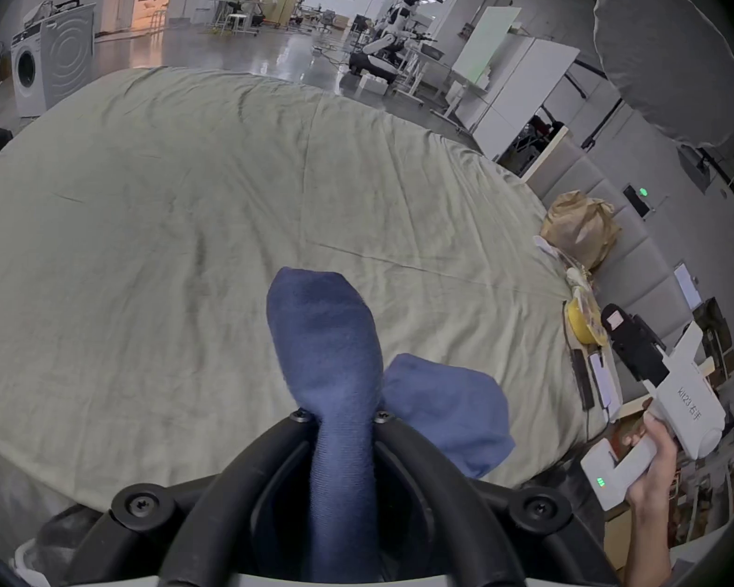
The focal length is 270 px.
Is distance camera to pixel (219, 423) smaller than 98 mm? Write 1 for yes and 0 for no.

0

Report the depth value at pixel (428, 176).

Approximately 726 mm.

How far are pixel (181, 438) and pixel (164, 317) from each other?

~144 mm

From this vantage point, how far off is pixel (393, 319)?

Around 378 mm.

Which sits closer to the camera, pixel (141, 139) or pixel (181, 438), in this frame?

Pixel (181, 438) is closest.

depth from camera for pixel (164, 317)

257 mm.

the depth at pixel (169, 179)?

Its depth is about 381 mm.

